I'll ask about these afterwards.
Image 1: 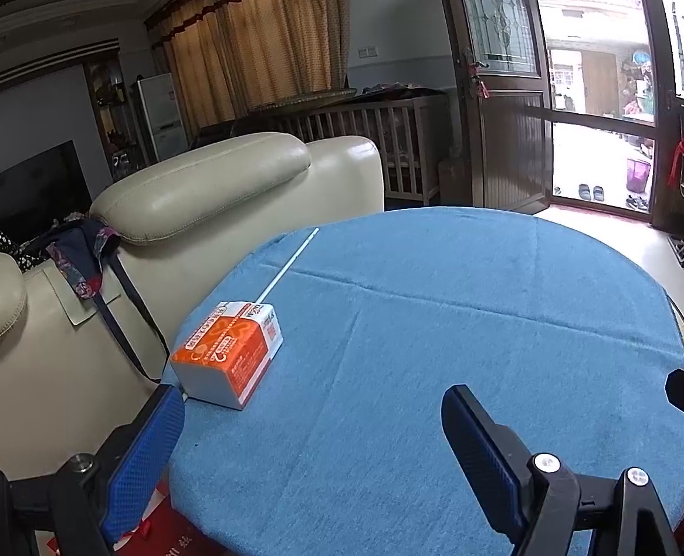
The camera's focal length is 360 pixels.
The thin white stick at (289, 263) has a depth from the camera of 718 millimeters.
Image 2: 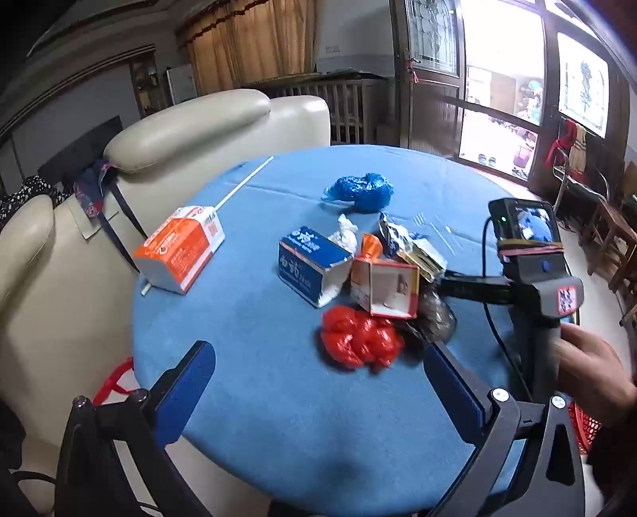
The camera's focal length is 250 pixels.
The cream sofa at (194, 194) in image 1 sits 615 millimeters from the camera.
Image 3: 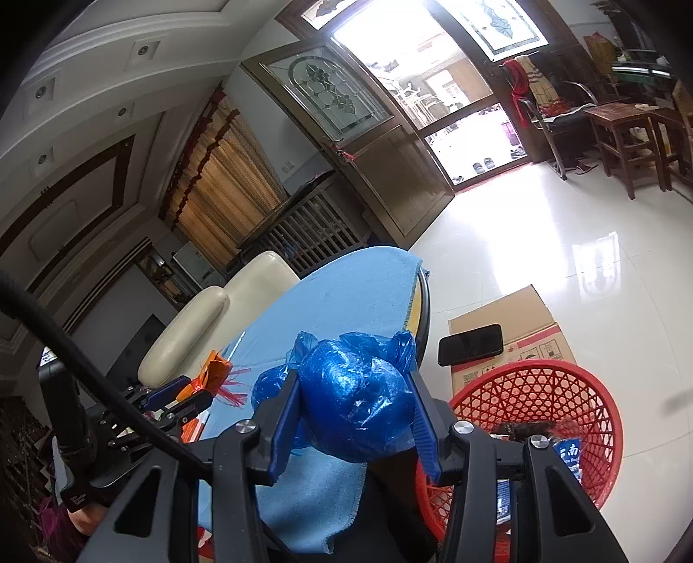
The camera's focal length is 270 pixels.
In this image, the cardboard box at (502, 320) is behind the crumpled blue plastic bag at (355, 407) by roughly 409 millimeters.
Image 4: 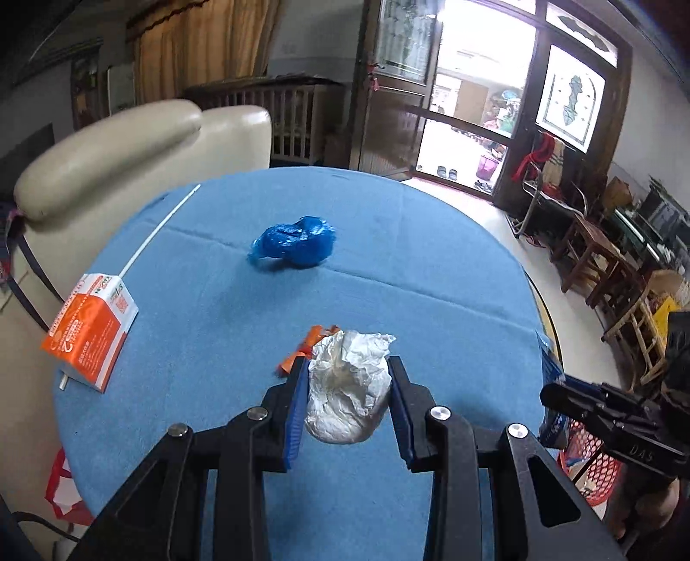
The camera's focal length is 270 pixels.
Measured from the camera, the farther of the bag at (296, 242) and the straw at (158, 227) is the straw.
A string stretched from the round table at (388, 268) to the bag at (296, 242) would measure 146 millimeters.
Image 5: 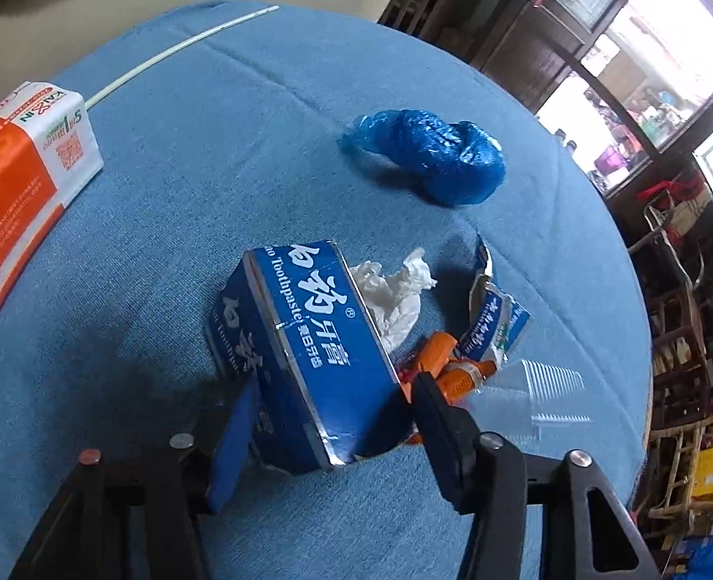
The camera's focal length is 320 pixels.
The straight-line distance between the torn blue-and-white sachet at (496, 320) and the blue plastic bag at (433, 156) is 114 millimeters.
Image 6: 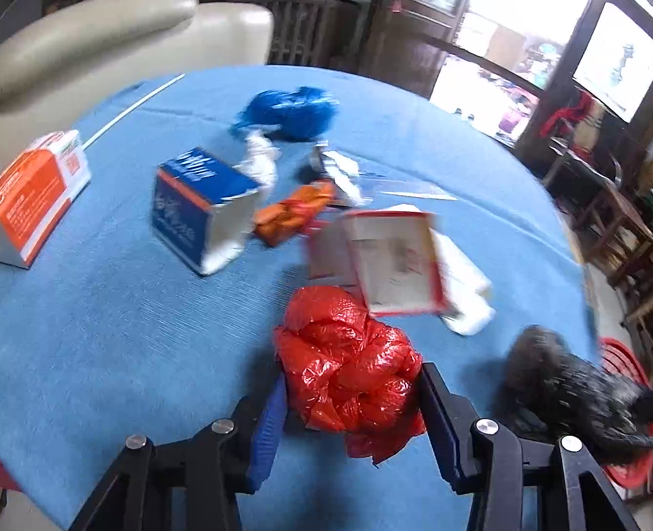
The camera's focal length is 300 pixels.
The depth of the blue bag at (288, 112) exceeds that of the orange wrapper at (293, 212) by 86 millimeters.
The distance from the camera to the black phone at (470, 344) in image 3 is 526 millimeters.
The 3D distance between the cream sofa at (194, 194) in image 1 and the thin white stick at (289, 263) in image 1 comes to 233 millimeters.
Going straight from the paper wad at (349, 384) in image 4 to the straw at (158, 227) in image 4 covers 518 millimeters.
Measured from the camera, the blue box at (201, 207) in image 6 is 172 millimeters away.
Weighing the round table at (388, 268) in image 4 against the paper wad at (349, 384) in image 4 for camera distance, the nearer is the paper wad.
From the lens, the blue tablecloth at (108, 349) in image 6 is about 151 millimeters away.
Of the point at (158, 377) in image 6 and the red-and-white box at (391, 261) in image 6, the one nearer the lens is the red-and-white box at (391, 261) in image 6.
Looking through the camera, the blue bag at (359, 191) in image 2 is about 384 millimeters away.
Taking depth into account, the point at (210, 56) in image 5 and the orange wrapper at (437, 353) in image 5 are 347 millimeters apart.
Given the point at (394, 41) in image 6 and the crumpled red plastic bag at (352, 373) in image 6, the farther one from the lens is the point at (394, 41) in image 6.
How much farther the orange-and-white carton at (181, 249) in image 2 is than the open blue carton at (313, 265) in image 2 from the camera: 41 millimeters.
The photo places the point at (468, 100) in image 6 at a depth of 2357 millimeters.
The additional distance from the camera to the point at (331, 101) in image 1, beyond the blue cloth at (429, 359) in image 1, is 1786 millimeters.
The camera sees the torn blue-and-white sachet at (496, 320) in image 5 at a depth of 181 millimeters.
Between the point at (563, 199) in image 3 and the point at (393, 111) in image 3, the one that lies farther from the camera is the point at (393, 111) in image 3.
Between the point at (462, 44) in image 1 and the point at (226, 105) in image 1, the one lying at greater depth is the point at (226, 105) in image 1.
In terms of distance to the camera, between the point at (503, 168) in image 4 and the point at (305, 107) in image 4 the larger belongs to the point at (503, 168) in image 4.
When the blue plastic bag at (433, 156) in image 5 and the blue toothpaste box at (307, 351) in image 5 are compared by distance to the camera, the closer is the blue toothpaste box.
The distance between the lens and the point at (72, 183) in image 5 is 131 millimeters.
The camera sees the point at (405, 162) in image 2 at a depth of 544 millimeters.
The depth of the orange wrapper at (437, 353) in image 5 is 173 millimeters.
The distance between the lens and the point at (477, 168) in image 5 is 210 millimeters.
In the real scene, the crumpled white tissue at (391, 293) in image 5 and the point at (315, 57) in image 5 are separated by 310 millimeters, point to point.
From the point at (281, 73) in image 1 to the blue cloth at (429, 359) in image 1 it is 3322 millimeters.
